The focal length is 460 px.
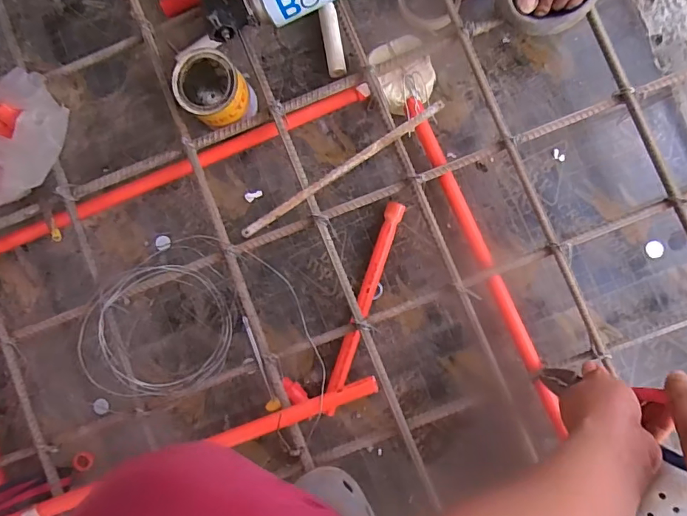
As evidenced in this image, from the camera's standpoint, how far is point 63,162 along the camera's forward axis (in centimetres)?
68.3

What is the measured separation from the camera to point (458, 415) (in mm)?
651

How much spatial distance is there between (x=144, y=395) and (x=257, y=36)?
1.793 ft

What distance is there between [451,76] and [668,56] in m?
0.309

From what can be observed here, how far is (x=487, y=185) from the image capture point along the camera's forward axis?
25.53 inches

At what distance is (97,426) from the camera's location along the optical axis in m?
0.630

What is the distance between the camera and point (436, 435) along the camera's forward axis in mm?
650

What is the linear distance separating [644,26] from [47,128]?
32.80 inches

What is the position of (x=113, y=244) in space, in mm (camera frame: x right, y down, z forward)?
(-350, -21, 698)

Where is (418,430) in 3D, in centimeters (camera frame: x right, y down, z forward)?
(10.6, 24.5, 65.1)

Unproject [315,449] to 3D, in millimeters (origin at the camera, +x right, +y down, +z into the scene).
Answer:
(-40, 273, 653)

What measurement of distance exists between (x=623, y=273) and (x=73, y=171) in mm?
821

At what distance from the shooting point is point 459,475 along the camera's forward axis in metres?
0.653

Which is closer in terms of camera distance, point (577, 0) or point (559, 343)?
point (577, 0)

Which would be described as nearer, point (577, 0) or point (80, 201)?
point (577, 0)

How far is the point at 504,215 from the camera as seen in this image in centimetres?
64.9

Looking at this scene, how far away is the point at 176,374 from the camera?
678 millimetres

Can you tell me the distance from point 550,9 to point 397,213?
326mm

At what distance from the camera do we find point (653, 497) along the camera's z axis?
0.506m

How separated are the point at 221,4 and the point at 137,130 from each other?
0.751 feet

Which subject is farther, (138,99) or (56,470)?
(138,99)
